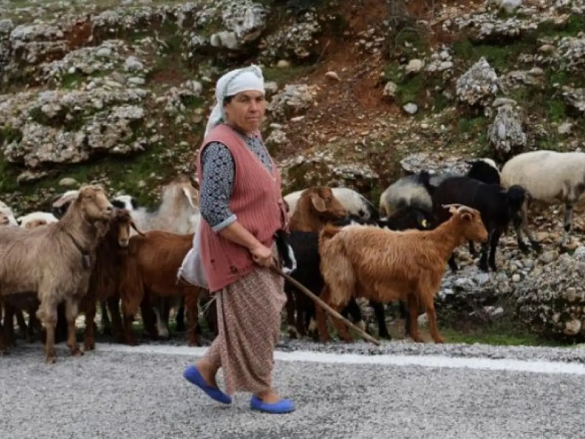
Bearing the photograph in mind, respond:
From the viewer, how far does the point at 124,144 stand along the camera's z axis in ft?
49.8

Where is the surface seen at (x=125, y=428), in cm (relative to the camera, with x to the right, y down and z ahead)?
(-107, 133, 517)

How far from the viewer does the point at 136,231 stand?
8.51 m

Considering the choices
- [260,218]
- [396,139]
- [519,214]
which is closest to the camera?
[260,218]

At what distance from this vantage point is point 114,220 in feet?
27.0

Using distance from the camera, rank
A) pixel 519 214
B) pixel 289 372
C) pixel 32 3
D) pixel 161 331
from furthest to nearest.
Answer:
pixel 32 3
pixel 519 214
pixel 161 331
pixel 289 372

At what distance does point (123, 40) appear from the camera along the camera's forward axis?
17.5 meters

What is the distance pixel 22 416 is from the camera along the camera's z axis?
5.60 meters

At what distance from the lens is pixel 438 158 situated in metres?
13.1

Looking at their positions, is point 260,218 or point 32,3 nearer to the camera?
point 260,218

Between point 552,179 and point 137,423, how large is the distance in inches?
306

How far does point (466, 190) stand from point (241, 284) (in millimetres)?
6407

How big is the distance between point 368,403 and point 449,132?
29.8 feet

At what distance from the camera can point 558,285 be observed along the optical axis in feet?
27.9

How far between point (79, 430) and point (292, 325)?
384 centimetres

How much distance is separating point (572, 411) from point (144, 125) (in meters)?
11.9

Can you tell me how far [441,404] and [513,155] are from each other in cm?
814

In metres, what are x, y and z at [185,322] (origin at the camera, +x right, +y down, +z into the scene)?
(-1.32, 1.27, 10.02)

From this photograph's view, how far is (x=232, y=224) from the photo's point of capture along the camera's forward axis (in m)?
4.80

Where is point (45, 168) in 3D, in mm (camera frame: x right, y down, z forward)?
(-4684, -968, 15300)

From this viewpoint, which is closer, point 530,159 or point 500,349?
point 500,349

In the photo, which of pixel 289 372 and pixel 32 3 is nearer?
pixel 289 372

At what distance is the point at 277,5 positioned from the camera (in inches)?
663
